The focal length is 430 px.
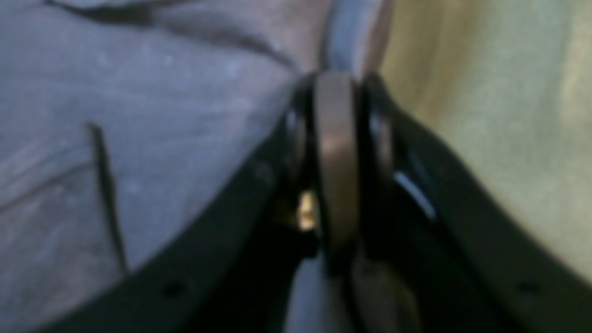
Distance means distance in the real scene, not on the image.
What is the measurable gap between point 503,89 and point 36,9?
152 millimetres

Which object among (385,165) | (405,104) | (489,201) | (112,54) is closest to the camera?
(489,201)

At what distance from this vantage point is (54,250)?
141mm

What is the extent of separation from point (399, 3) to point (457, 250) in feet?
0.25

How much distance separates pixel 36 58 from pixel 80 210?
0.06m

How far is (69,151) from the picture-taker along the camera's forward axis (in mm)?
142

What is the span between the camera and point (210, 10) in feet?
0.42

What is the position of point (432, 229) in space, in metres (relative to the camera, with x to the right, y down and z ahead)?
(0.024, 0.011, 0.073)

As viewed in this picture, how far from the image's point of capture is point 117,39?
5.63 inches

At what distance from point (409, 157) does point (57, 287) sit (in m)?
0.11

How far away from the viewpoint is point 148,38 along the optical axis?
0.457ft

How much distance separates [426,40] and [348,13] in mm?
23

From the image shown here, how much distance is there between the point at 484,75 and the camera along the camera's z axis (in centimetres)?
10.6

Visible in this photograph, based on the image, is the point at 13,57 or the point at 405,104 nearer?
the point at 405,104

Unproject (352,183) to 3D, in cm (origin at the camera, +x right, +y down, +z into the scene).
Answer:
(1.3, 0.4, 9.5)

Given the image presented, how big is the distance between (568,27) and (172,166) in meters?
0.11

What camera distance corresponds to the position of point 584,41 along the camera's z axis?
98 millimetres

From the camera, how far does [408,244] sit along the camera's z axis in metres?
0.09

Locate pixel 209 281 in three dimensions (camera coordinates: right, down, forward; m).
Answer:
(-0.011, 0.015, 0.062)

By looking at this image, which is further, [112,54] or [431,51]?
[112,54]

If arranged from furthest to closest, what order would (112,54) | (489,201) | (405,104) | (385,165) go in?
(112,54) → (405,104) → (385,165) → (489,201)

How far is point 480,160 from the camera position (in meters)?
0.10

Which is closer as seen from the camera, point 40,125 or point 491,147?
point 491,147
